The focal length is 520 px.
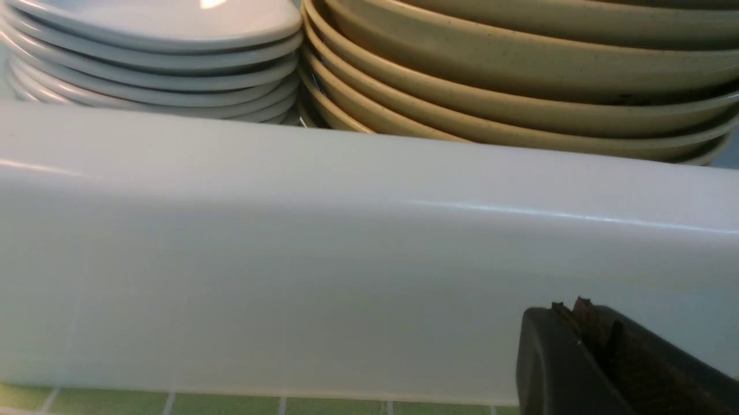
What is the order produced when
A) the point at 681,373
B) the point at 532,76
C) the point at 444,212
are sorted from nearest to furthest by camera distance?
1. the point at 681,373
2. the point at 444,212
3. the point at 532,76

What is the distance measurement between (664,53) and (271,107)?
166 millimetres

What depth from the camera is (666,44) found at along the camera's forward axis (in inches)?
7.14

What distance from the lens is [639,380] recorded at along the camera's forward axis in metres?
0.088

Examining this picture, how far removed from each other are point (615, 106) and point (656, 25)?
0.035 metres

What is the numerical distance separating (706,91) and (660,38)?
4.6cm

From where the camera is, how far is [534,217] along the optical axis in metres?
0.146

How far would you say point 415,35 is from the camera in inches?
7.54

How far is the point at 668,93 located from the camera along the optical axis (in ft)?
0.659

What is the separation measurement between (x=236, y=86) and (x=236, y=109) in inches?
0.48

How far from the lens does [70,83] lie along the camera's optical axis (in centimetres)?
21.2

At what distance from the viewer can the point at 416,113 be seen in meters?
0.210

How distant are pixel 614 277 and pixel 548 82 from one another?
77mm

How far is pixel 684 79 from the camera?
19.4 cm

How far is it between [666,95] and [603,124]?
0.026 m

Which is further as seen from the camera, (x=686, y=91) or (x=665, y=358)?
(x=686, y=91)

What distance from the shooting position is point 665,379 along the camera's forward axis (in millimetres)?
87

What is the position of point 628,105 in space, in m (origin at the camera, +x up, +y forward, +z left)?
(0.042, 0.201, -0.099)

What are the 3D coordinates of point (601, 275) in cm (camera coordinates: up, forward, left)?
(-1.9, 15.8, -6.9)

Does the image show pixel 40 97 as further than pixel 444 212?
Yes

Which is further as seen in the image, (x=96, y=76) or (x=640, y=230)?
(x=96, y=76)

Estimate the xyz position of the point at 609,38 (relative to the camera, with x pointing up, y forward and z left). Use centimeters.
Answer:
(6.0, 18.0, -8.1)

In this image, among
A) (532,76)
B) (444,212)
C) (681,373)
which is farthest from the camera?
(532,76)
